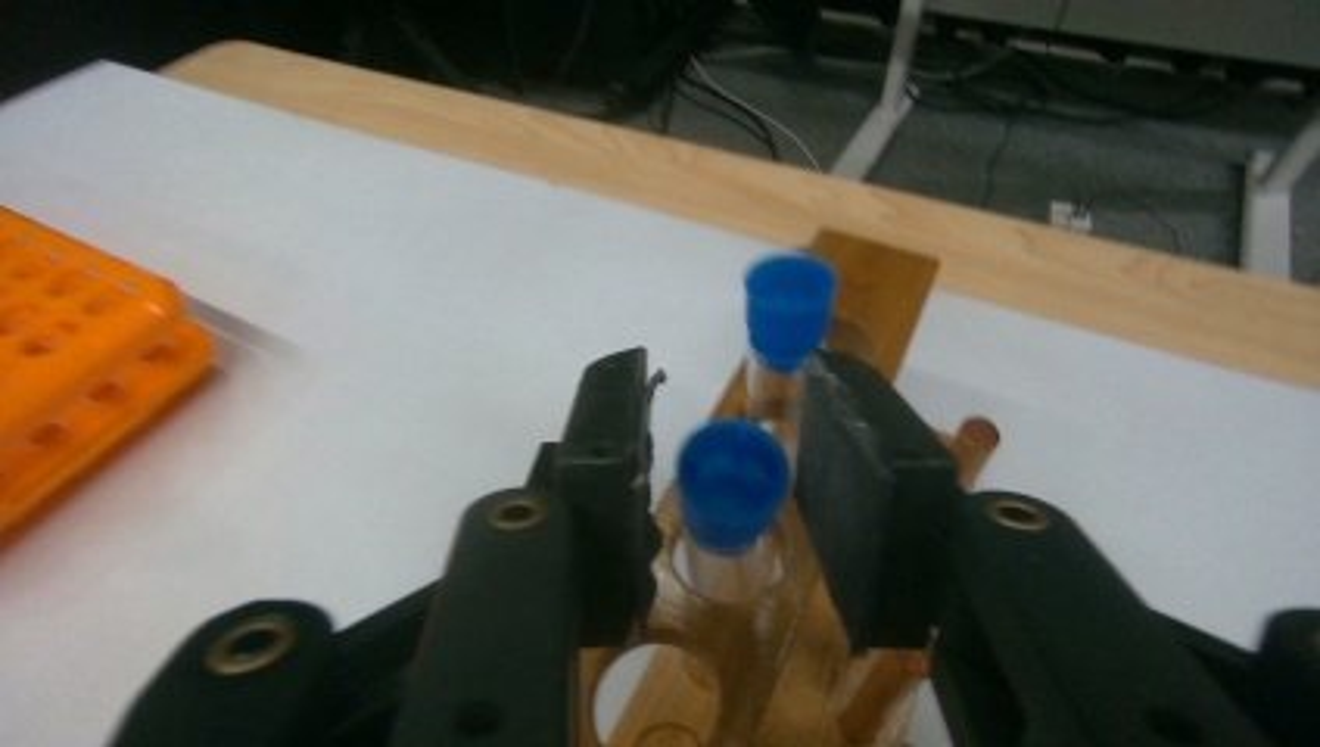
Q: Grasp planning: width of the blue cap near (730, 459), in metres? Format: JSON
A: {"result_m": 0.013}
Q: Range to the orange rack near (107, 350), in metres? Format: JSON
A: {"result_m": 0.234}
